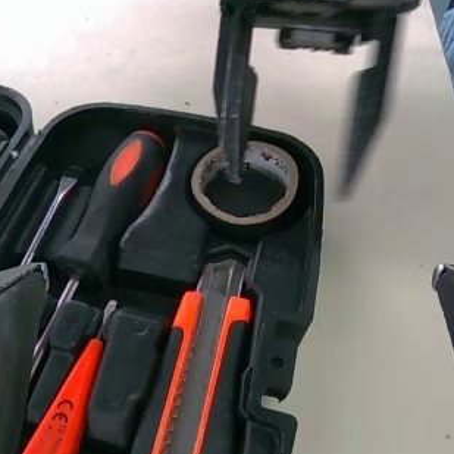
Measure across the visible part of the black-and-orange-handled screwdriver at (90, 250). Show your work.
Actual span ≈ 2.0 cm
Endpoints: (70, 239), (111, 262)
Span in pixels = sqrt((111 - 70)^2 + (262 - 239)^2) = 47 px
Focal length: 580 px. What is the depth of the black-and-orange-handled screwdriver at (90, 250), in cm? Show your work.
Distance = focal length * actual span / span in pixels = 580 * 2.0 / 47 = 24.7 cm
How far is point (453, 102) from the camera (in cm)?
33.7
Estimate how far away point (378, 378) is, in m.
0.23
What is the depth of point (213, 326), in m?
0.22
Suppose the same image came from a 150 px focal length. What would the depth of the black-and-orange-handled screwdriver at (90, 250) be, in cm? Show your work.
Distance = focal length * actual span / span in pixels = 150 * 2.0 / 47 = 6.4 cm
